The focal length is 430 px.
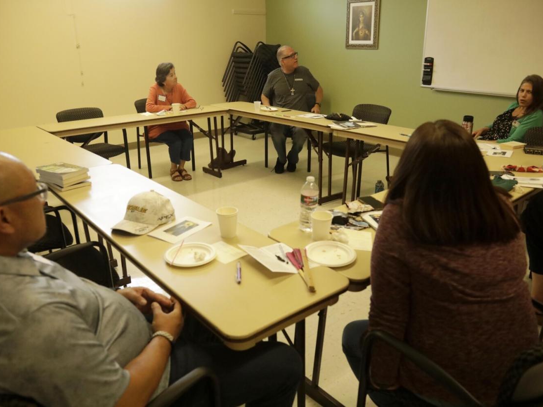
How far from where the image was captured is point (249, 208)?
150 inches

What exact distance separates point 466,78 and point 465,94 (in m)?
0.17

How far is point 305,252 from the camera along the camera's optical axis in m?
1.50

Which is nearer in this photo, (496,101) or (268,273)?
(268,273)

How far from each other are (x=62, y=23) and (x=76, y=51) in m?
0.34

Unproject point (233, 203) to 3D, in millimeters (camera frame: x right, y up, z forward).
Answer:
(-350, -2, 3930)

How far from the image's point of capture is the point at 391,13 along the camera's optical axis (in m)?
5.18

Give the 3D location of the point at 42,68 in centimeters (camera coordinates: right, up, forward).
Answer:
(-276, 163, 511)

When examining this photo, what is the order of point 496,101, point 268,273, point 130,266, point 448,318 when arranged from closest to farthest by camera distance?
point 448,318, point 268,273, point 130,266, point 496,101

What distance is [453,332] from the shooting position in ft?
3.44

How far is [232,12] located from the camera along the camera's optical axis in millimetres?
6480

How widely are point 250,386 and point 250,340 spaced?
0.19 meters

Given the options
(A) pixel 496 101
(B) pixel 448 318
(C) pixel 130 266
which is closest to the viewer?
(B) pixel 448 318

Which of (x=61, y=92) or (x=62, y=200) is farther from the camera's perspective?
(x=61, y=92)

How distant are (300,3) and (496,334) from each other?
20.0 feet

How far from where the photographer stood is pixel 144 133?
14.4ft

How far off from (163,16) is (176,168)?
8.15 feet

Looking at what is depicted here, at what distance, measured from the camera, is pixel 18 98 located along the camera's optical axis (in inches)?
199

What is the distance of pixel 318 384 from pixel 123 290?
0.94m

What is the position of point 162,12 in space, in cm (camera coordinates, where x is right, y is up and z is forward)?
(-149, 260, 580)

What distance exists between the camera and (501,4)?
168 inches

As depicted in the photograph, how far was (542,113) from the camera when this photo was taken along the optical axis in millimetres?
3174

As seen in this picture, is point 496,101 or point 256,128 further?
point 256,128
